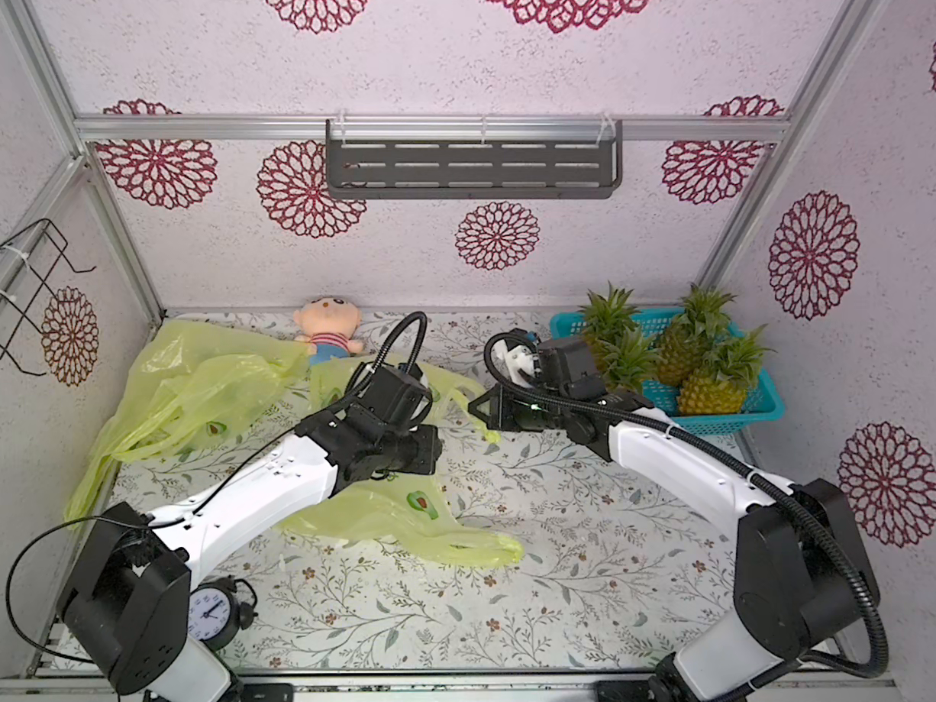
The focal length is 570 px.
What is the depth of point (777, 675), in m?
0.559
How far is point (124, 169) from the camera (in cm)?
101.8
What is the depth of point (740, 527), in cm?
49.1
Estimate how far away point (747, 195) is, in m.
1.054
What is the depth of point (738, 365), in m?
0.917
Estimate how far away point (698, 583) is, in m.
0.869
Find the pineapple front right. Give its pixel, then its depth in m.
(721, 386), 0.952 m
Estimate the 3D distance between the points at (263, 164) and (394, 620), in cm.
79.3
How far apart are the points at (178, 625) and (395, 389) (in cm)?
30.9
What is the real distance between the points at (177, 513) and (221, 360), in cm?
57.0
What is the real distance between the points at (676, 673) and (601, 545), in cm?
25.8
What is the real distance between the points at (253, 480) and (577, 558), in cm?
59.3
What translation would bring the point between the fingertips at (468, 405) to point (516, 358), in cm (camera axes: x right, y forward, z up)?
6.3, -5.9, 7.1
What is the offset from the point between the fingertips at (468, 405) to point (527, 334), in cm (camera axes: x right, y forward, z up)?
7.8, -6.3, 10.5
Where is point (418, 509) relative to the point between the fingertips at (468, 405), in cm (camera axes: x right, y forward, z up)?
-7.8, -5.3, -14.8
